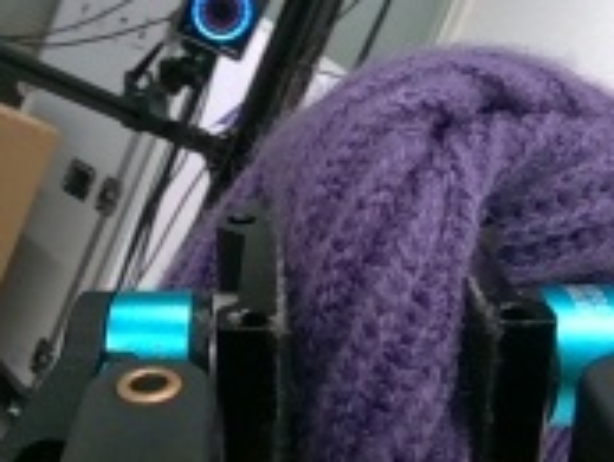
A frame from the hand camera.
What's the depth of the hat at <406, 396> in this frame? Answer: about 0.3 ft
